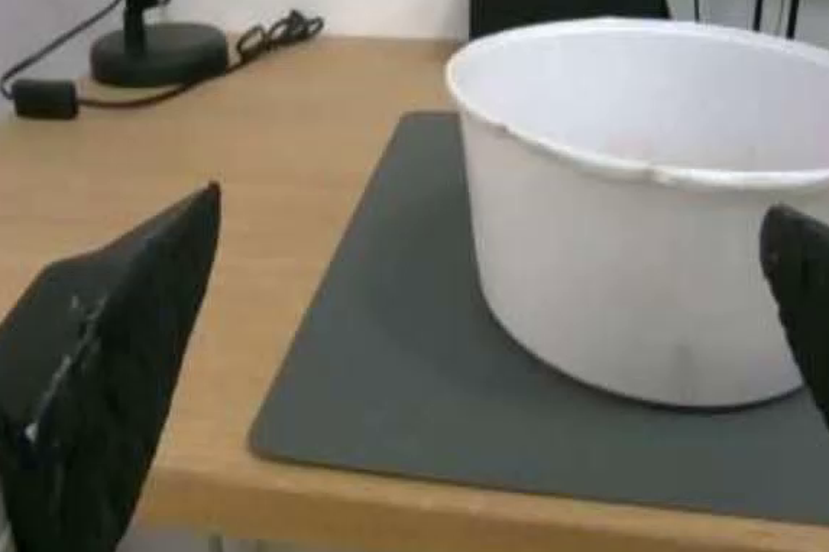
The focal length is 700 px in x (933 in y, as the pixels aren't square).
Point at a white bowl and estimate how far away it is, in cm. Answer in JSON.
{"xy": [630, 229], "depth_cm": 28.2}
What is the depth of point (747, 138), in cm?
42.7
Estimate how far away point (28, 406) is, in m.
0.08
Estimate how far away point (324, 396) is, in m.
0.33
